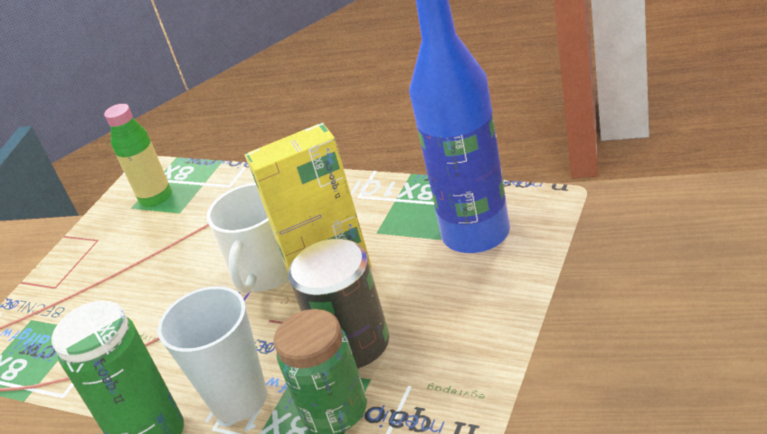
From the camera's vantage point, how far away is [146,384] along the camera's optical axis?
78.5 cm

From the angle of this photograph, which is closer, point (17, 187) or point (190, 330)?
point (190, 330)

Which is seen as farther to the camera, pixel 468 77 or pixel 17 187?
pixel 17 187

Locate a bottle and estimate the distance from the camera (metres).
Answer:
(137, 157), 1.113 metres

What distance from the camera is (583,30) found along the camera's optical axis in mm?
2245

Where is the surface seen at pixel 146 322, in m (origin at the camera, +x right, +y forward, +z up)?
(-0.258, 0.982, -0.114)

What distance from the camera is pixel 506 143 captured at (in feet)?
9.002

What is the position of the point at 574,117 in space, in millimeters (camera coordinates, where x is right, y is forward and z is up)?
(510, 2409, 266)

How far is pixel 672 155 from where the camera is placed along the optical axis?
2.532 meters

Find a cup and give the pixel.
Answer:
[221,361]

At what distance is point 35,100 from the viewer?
3104 mm

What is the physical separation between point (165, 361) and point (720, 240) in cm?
57.4

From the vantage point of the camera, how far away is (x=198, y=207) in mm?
1134

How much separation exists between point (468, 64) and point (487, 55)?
7.850 feet

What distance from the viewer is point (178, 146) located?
10.295ft

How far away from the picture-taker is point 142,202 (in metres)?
1.157

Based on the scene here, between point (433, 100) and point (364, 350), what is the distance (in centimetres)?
24.3

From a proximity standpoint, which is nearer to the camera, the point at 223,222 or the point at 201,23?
the point at 223,222

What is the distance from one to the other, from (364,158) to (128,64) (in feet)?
3.362
